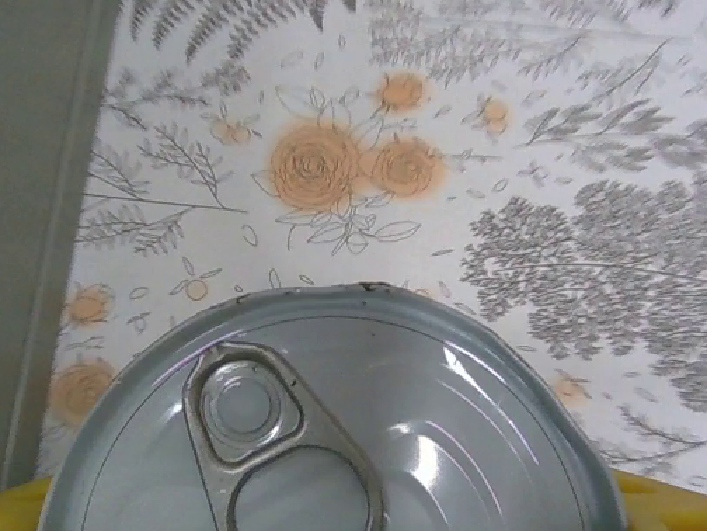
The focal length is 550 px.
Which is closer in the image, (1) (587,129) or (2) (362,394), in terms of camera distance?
(2) (362,394)

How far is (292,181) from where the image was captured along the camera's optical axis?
0.833ft

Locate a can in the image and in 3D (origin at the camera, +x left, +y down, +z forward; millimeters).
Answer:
(327,462), at (3, 25, 69)

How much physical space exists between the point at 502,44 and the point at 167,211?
0.182 meters

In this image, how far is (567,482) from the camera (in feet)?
0.221

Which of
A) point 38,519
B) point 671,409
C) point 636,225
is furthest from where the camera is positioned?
point 636,225

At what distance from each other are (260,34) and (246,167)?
0.071 metres

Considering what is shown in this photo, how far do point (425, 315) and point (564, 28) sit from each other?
257 millimetres

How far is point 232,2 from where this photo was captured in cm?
27.7

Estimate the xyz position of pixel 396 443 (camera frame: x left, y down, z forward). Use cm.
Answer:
(-0.5, 2.3, 7.0)

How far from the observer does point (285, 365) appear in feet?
0.238

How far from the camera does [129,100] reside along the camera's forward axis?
261 mm

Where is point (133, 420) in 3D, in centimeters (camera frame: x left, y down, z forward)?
(2.9, 2.1, 7.1)

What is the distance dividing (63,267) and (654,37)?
11.87 inches

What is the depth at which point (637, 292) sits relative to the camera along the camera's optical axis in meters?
0.247

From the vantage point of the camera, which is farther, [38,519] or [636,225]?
[636,225]

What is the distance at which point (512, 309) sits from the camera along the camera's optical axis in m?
0.243

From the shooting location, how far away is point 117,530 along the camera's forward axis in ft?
0.231
